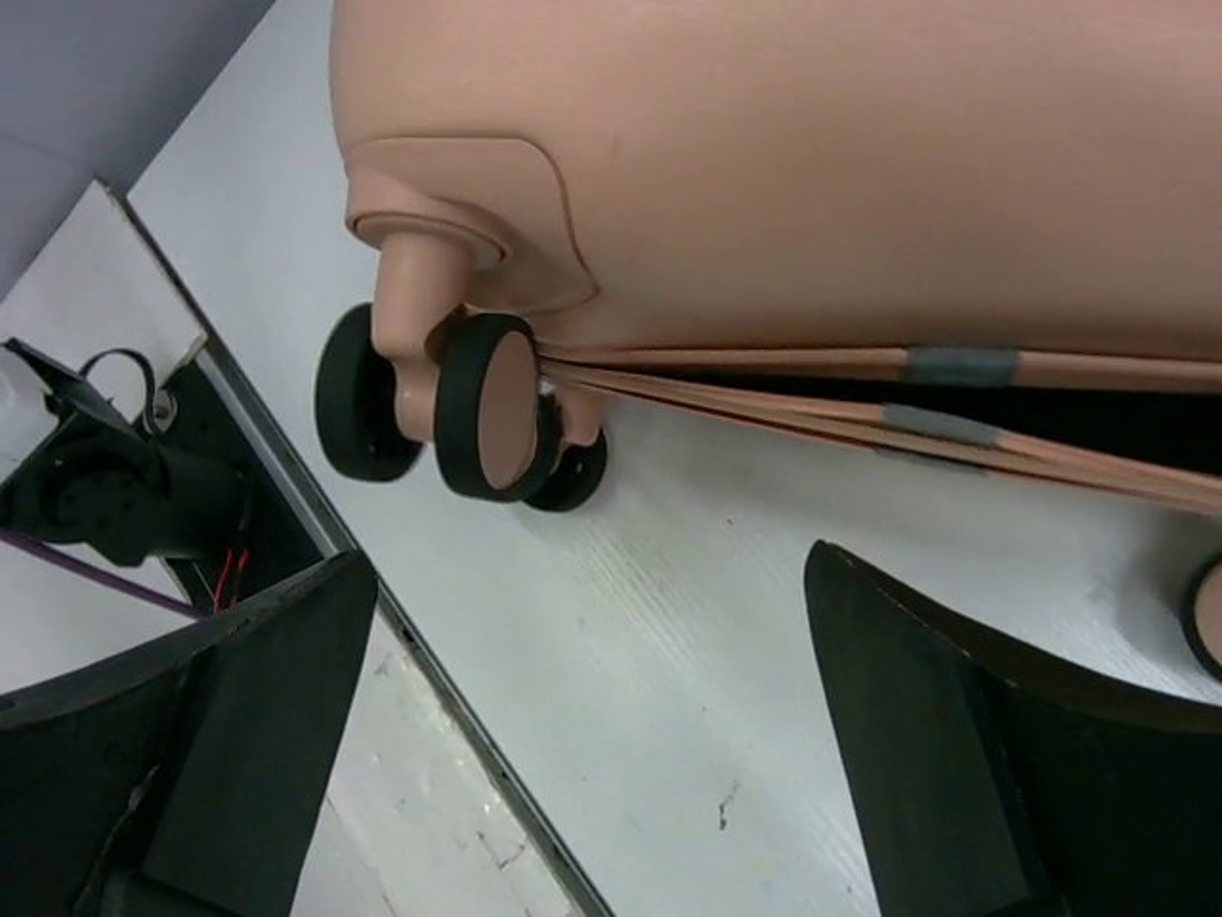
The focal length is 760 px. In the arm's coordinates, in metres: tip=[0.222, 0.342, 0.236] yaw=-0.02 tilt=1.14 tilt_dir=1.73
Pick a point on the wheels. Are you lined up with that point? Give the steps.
Wheels: at (480, 405)
Where the gripper would land if lowered straight down: (774, 605)
Gap right in the image ≈ -0.046 m
Gap up in the image ≈ 0.047 m
Image right, in the arm's axes = (cos(yaw), sin(yaw)) = (cos(-0.02), sin(-0.02)) = (1.000, -0.020)
Image up, in the arm's axes = (-sin(yaw), cos(yaw)) = (0.020, 1.000)
Move = gap right * image right + gap up * image up = -0.046 * (1.000, -0.020) + 0.047 * (0.020, 1.000) = (-0.045, 0.048) m
New position = tip + move = (0.222, 0.342) + (-0.045, 0.048) = (0.177, 0.390) m
Length of the move = sqrt((-0.045)^2 + 0.048^2) = 0.066 m
Lined up (within 0.02 m)? 0.066 >= 0.02, so no
